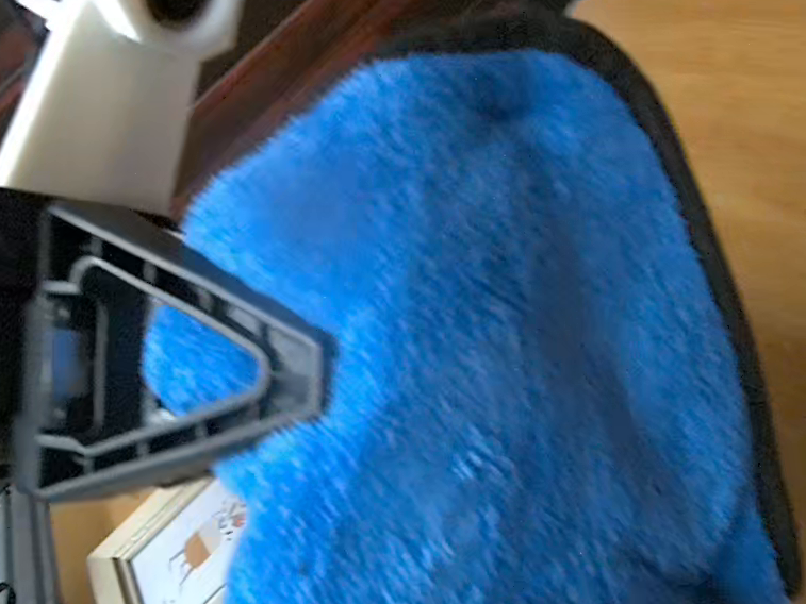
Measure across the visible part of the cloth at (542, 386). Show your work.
Actual size ~ 10.5 cm
Edges: (230, 491), (746, 319)
Size in the image = sqrt((746 - 230)**2 + (491 - 319)**2) = 544 px
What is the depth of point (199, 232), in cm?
14.8
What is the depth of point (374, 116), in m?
0.137
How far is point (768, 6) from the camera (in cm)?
50.3
